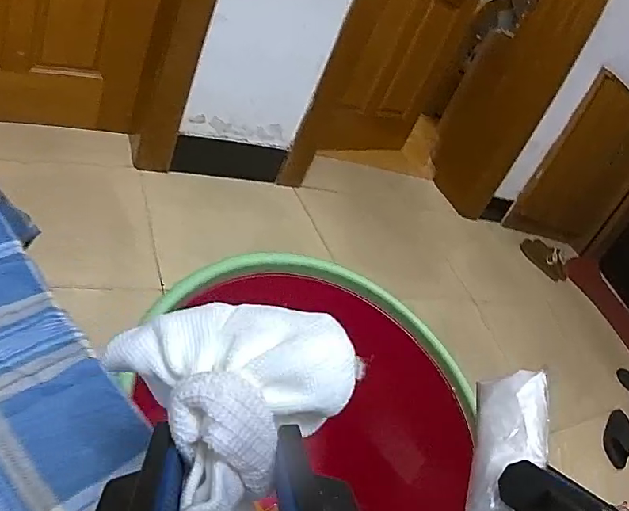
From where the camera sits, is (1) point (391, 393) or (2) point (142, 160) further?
(2) point (142, 160)

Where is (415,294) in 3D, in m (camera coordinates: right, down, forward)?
(0.296, 0.108, 1.401)

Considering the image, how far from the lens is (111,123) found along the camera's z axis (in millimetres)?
1399

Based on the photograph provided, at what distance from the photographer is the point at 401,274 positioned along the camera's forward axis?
1449 mm

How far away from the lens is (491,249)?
1.893 meters

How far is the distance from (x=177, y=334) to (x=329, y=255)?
4.104 feet

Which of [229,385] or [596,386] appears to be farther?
[596,386]

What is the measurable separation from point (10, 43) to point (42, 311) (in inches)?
51.52

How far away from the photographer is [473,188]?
1.971 m

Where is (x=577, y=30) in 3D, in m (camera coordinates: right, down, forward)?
(1.022, -0.864, 1.512)

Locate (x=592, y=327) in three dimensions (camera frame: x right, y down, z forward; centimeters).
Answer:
(121.3, 26.6, 184.0)

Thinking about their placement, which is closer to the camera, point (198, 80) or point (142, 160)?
point (198, 80)

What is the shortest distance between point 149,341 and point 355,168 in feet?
5.953

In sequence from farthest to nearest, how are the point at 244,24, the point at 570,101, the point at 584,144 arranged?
the point at 584,144 > the point at 570,101 > the point at 244,24

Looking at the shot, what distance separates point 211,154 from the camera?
1.379 m

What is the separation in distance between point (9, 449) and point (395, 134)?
7.026ft

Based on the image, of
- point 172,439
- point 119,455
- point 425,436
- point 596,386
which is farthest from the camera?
point 596,386

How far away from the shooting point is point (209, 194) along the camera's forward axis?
1.357 m

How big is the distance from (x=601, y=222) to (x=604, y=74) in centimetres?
92.8

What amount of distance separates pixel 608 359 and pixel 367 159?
1295mm

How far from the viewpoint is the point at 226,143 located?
137.2cm

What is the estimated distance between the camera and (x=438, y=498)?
0.300 metres

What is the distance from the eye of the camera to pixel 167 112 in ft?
4.043
